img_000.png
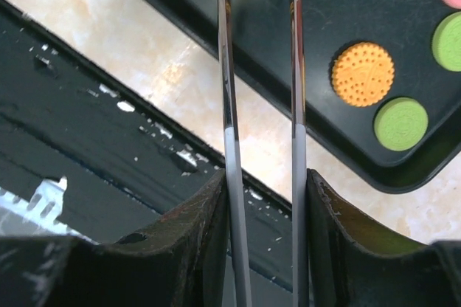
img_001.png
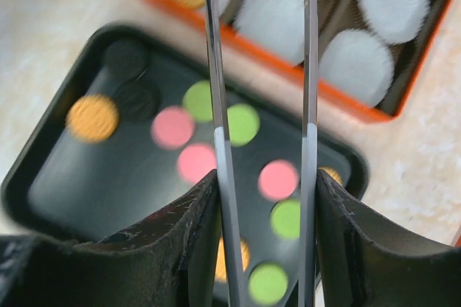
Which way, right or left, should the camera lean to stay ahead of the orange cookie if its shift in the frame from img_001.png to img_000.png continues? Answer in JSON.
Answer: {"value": "right"}
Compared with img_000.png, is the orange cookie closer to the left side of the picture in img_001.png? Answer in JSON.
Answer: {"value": "yes"}
